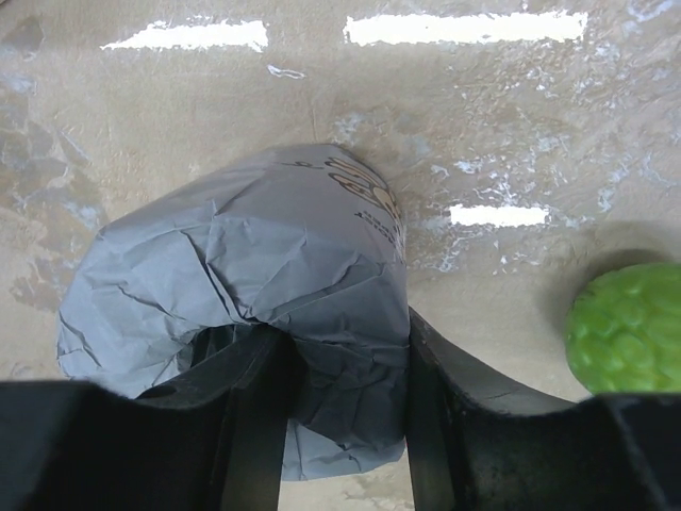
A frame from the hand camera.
- please estimate depth for the surface at (301, 311)
- 11.0cm
- please estimate depth for the surface at (598, 137)
- 18.8cm
- please estimate depth for the surface at (354, 182)
- 15.0cm
- please estimate depth for the surface at (256, 349)
- 10.0cm
